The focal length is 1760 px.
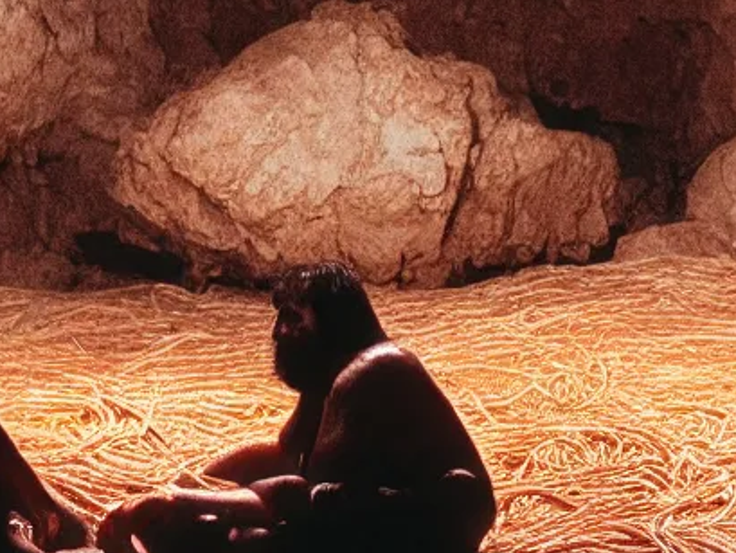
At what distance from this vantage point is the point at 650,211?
8.60 metres

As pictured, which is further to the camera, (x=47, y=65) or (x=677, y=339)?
(x=47, y=65)

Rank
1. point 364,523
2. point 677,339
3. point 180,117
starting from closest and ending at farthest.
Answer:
1. point 364,523
2. point 677,339
3. point 180,117

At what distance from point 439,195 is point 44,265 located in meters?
1.85

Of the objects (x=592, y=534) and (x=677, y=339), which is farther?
(x=677, y=339)

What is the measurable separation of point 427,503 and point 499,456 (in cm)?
131

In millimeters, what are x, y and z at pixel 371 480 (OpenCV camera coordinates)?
(10, 453, 3942)

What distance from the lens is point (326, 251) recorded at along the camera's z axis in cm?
768

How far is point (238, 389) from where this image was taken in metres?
6.17

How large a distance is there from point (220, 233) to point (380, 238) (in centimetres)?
71

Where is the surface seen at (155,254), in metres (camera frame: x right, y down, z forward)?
(-0.96, -0.10, 8.27)

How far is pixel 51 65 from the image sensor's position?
7.93 metres

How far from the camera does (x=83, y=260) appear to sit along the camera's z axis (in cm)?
825

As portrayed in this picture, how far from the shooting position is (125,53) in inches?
322

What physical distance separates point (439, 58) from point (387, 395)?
166 inches

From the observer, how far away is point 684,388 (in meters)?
5.89

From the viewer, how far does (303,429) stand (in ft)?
14.5

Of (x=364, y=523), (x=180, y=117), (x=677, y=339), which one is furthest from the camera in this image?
(x=180, y=117)

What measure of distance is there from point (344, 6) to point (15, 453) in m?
4.33

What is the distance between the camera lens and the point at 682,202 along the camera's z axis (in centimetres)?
863

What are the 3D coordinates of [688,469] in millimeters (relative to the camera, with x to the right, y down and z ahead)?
(924, 558, 5009)

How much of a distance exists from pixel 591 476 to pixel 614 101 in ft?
13.6

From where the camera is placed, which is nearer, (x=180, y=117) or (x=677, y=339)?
(x=677, y=339)
